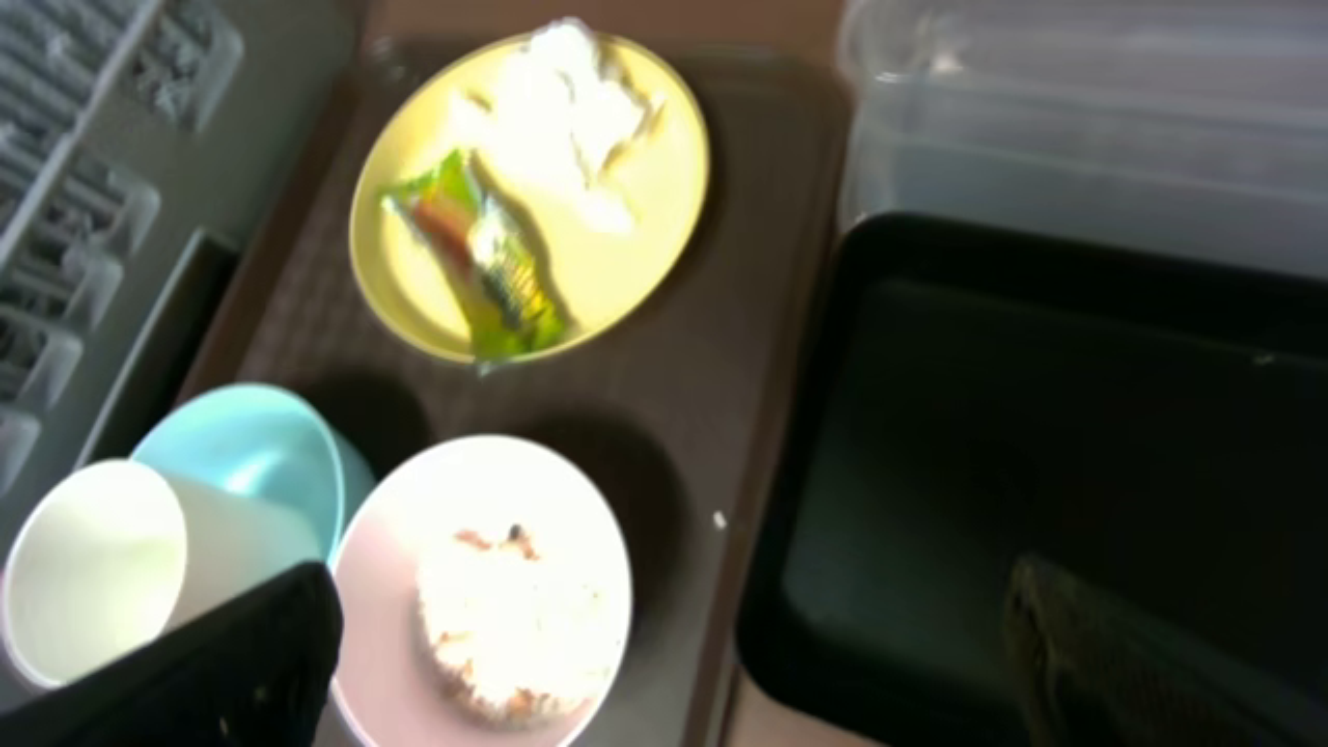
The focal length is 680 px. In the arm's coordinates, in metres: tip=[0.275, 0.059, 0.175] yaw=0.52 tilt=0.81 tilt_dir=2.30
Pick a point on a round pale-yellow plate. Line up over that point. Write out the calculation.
Round pale-yellow plate: pixel (606, 266)
Where the gripper would land: (753, 620)
Gap right in the picture ≈ -0.064 m
Gap up in the picture ≈ 0.159 m
Picture right, in the arm's axes = (cos(yaw), sin(yaw)) = (cos(0.52), sin(0.52)) = (0.868, 0.497)
Picture up, in the arm's axes = (-sin(yaw), cos(yaw)) = (-0.497, 0.868)
Move = gap right * picture right + gap up * picture up = -0.064 * (0.868, 0.497) + 0.159 * (-0.497, 0.868) = (-0.135, 0.106) m
Goal = tip + move = (0.275, 0.059) + (-0.135, 0.106) = (0.140, 0.165) m
Length of the move = sqrt((-0.135)^2 + 0.106^2) = 0.172 m
Lined up before the move (within 0.02 m)? 0.172 >= 0.02, so no
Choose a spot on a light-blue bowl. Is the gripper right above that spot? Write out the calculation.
Light-blue bowl: pixel (245, 438)
Where the gripper would land: (753, 620)
Gap right in the picture ≈ -0.234 m
Gap up in the picture ≈ 0.079 m
Picture right, in the arm's axes = (cos(yaw), sin(yaw)) = (cos(0.52), sin(0.52)) = (0.868, 0.497)
Picture up, in the arm's axes = (-sin(yaw), cos(yaw)) = (-0.497, 0.868)
Move = gap right * picture right + gap up * picture up = -0.234 * (0.868, 0.497) + 0.079 * (-0.497, 0.868) = (-0.242, -0.048) m
Goal = tip + move = (0.275, 0.059) + (-0.242, -0.048) = (0.033, 0.011) m
Length of the move = sqrt((-0.242)^2 + (-0.048)^2) = 0.247 m
Lined up (within 0.02 m)? 0.247 >= 0.02, so no
